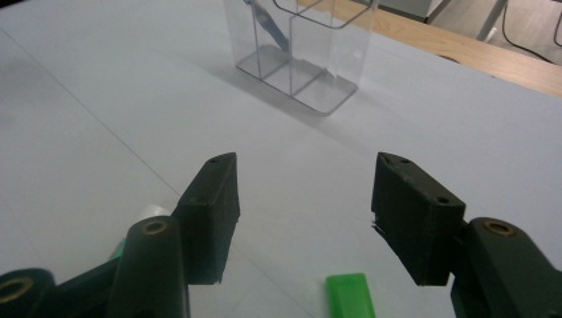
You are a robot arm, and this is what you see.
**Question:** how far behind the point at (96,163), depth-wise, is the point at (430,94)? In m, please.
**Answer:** Estimated 0.040 m.

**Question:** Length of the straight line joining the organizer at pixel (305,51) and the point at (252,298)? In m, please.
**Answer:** It comes to 0.183 m.

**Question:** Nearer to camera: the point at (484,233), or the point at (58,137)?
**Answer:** Closer: the point at (484,233)

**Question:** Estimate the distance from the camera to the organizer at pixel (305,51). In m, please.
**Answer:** 0.229 m from the camera.

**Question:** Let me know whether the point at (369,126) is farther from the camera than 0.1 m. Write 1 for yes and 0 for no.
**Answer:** 1

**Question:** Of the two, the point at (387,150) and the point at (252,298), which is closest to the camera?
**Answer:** The point at (252,298).

